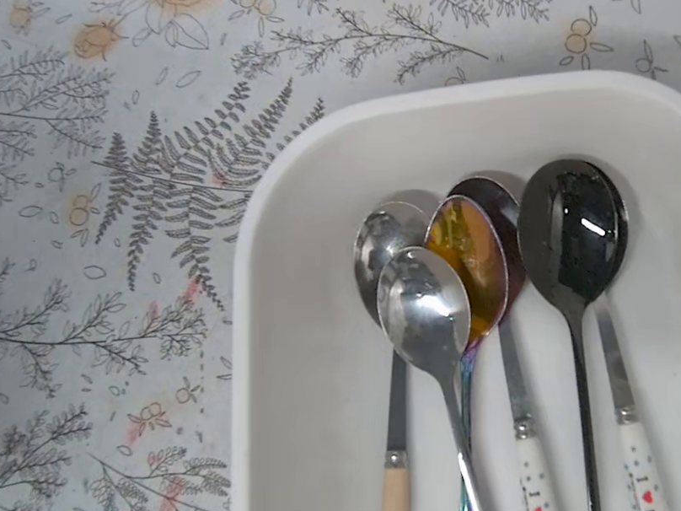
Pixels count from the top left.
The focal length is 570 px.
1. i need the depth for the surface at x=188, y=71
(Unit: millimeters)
about 296 millimeters
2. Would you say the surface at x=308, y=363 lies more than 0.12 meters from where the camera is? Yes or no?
yes
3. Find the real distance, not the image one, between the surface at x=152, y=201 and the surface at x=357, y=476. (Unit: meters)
about 0.148 meters
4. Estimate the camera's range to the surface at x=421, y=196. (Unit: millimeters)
about 229 millimeters
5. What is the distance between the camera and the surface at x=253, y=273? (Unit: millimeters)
about 192 millimeters
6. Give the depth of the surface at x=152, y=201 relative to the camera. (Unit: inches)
about 11.4 inches
